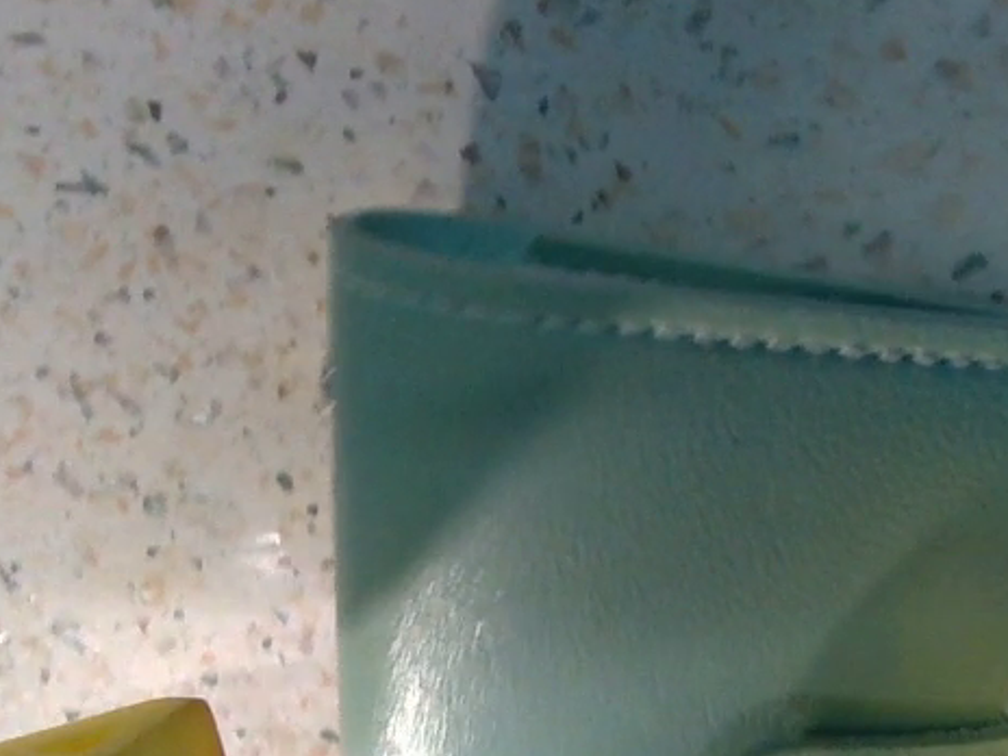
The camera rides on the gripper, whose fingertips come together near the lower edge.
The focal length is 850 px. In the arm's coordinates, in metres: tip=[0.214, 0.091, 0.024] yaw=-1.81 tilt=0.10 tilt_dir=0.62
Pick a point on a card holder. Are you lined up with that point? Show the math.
Card holder: pixel (687, 570)
Spot straight below the gripper: (637, 741)
Offset right in the picture: about 0.005 m
Offset up in the picture: about 0.029 m
Picture right, in the arm's axes = (cos(yaw), sin(yaw)) = (cos(-1.81), sin(-1.81)) = (-0.237, -0.972)
Picture up, in the arm's axes = (-sin(yaw), cos(yaw)) = (0.972, -0.237)
Move = offset right * picture right + offset up * picture up = 0.005 * (-0.237, -0.972) + 0.029 * (0.972, -0.237) = (0.027, -0.012) m
Target = tip + move = (0.214, 0.091) + (0.027, -0.012) = (0.241, 0.079) m
Length of the move = sqrt(0.027^2 + (-0.012)^2) = 0.030 m
Lined up (within 0.02 m)? 0.030 >= 0.02, so no
